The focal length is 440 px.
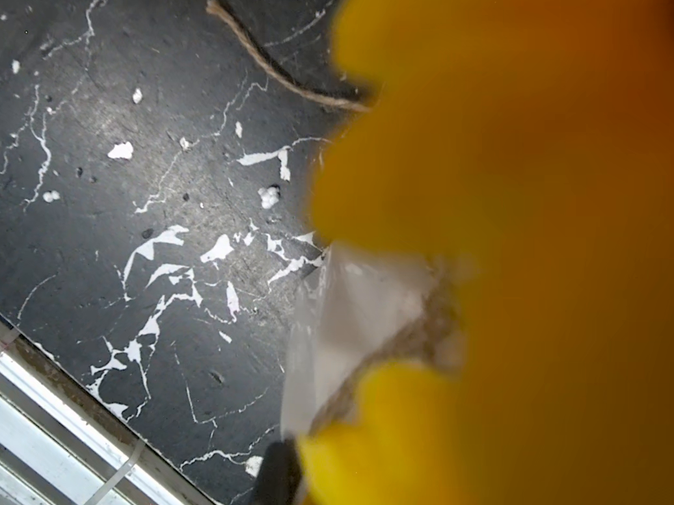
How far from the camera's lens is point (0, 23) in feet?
0.460

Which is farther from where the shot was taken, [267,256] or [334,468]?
[267,256]

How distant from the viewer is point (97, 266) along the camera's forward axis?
6.75 inches

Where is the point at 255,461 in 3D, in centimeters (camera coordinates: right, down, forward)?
(-3.8, 8.8, 20.5)

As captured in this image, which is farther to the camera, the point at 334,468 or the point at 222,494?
the point at 222,494

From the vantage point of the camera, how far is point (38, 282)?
6.84 inches

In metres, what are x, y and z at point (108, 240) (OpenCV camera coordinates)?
(-0.090, -0.005, 0.168)

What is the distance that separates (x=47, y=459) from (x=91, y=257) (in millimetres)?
102

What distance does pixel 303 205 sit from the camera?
0.163 meters

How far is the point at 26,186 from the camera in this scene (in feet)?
0.524

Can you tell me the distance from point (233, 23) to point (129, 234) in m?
0.084

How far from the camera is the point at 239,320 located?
0.180 m

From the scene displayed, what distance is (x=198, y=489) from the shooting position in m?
0.215

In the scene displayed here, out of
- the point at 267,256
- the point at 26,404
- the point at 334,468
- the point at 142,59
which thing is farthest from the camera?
the point at 26,404

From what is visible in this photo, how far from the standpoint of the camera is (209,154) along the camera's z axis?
0.157 metres

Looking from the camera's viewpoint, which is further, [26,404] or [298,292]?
[26,404]

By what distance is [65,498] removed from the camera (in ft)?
0.699

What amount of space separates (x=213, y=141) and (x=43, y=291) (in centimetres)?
9.4

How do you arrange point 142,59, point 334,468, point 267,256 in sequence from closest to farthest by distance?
point 334,468
point 142,59
point 267,256

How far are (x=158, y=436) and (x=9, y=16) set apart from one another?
0.167 meters

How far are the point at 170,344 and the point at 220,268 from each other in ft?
0.132

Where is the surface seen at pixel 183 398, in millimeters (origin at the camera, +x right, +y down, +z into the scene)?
(-68, 59, 193)

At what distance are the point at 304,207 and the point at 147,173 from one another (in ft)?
0.197
